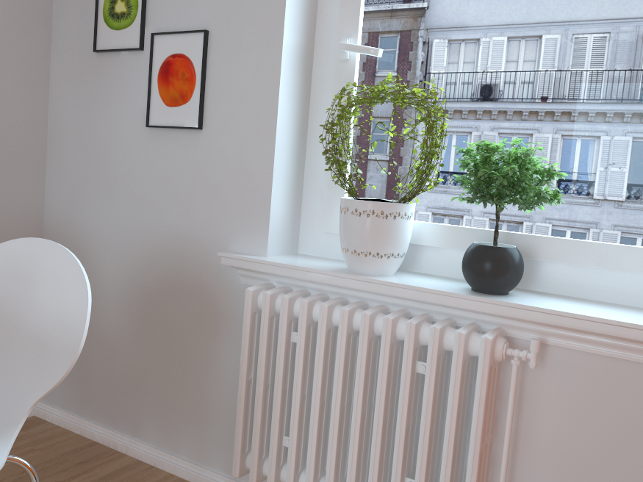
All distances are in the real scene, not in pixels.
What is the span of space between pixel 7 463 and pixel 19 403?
95 centimetres

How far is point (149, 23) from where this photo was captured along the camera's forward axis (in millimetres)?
2232

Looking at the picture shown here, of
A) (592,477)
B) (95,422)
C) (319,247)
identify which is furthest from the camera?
(95,422)

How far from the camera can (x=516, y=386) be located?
1.60 metres

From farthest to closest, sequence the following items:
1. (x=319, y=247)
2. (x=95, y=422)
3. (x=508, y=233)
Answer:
(x=95, y=422) → (x=319, y=247) → (x=508, y=233)

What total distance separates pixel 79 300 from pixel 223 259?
645mm

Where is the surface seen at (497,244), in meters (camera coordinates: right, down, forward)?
(0.46, 0.01, 1.72)

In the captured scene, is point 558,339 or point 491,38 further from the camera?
point 491,38

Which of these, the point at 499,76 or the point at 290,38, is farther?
the point at 290,38

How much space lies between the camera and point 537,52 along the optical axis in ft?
5.79

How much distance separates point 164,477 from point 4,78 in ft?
5.09

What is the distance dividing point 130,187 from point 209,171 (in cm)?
37

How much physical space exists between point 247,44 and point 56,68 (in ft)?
3.04

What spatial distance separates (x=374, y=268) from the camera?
5.99 ft

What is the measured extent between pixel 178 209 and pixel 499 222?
105 centimetres

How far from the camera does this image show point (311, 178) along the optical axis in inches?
84.6

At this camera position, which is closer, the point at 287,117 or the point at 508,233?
the point at 508,233

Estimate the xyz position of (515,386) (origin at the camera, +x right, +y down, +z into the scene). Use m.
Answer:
(0.47, 0.35, 1.60)

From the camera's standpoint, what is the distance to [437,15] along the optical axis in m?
1.89

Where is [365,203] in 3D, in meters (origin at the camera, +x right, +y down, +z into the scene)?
(0.12, -0.10, 1.79)

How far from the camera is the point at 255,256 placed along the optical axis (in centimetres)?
202

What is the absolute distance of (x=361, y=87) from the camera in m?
2.03

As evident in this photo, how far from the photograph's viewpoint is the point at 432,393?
1641mm
